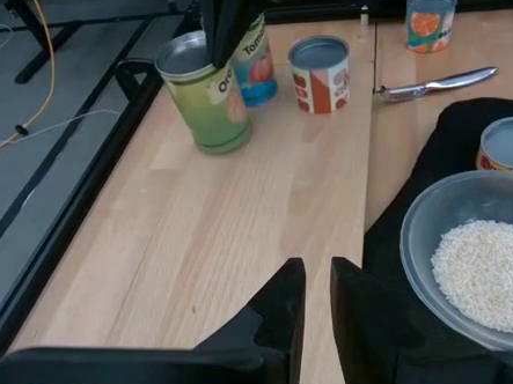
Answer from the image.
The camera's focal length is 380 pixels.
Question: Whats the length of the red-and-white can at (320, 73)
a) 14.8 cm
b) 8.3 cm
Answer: b) 8.3 cm

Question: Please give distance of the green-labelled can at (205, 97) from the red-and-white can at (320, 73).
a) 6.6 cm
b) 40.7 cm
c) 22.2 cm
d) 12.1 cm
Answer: d) 12.1 cm

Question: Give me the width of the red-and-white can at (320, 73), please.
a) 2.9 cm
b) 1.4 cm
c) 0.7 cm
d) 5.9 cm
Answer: d) 5.9 cm

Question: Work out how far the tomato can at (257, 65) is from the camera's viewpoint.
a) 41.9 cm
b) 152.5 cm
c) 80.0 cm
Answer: a) 41.9 cm

